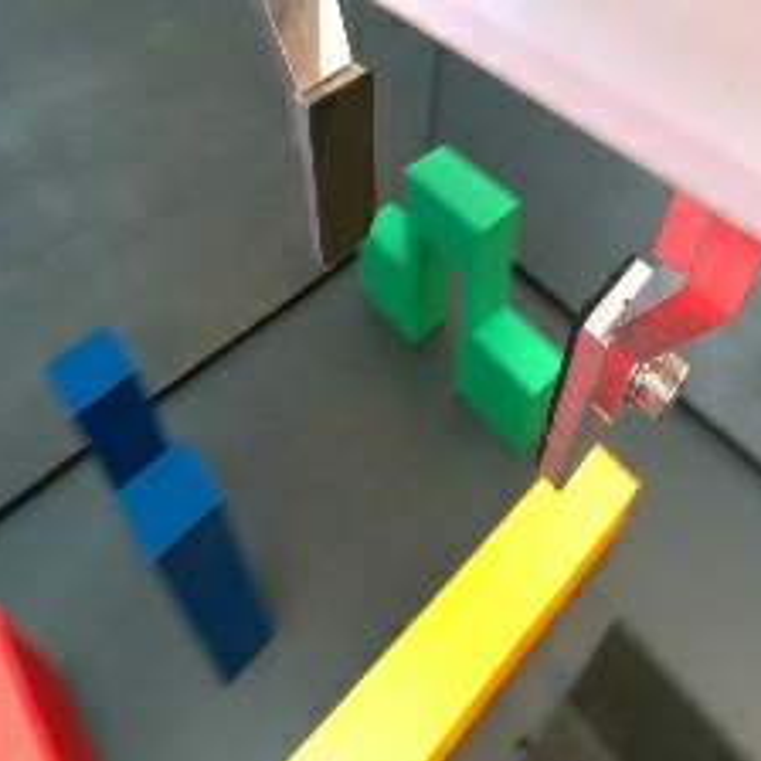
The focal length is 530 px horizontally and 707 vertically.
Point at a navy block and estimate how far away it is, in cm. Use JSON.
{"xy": [178, 514], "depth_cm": 19.7}
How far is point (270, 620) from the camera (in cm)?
28.2
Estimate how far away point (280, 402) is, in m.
0.353
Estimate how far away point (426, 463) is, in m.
0.331
